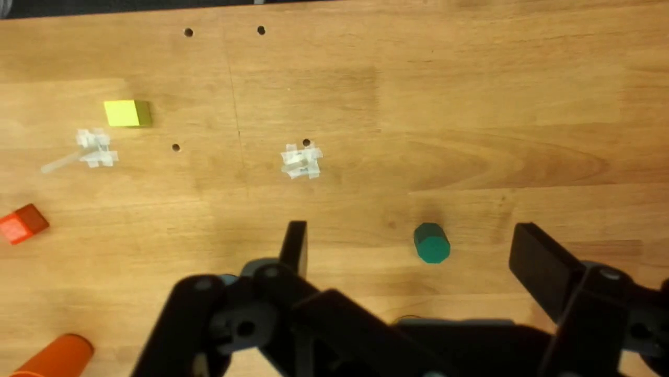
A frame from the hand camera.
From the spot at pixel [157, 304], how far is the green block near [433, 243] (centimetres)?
About 39.6 cm
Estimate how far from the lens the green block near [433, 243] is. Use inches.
About 18.1 in
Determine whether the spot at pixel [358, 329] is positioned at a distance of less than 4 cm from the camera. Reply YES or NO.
NO
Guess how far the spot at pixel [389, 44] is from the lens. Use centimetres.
About 41.9 cm
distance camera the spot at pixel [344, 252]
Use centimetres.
About 51.0 cm
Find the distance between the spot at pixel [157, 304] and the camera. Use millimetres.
About 549 mm
